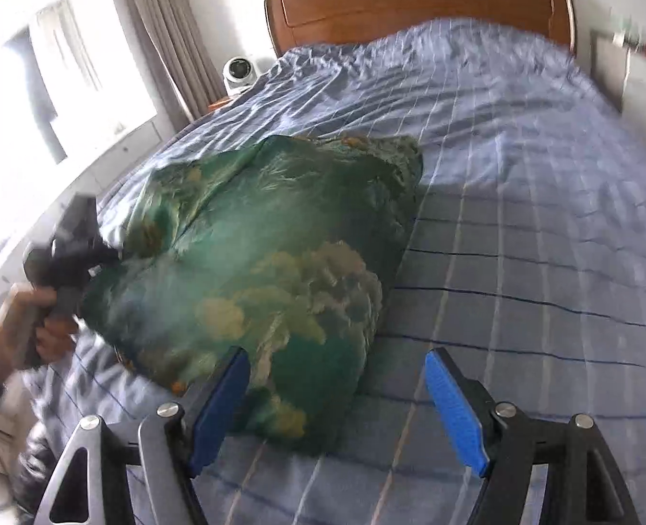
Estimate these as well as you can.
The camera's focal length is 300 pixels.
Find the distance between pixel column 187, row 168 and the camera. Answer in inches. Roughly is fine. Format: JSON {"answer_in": 11}
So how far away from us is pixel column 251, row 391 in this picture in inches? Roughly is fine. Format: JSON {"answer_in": 6}
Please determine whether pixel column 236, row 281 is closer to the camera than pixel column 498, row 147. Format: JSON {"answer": true}
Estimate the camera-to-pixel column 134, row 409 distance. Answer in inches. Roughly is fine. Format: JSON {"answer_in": 9}
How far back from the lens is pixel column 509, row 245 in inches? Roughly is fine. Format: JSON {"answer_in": 10}
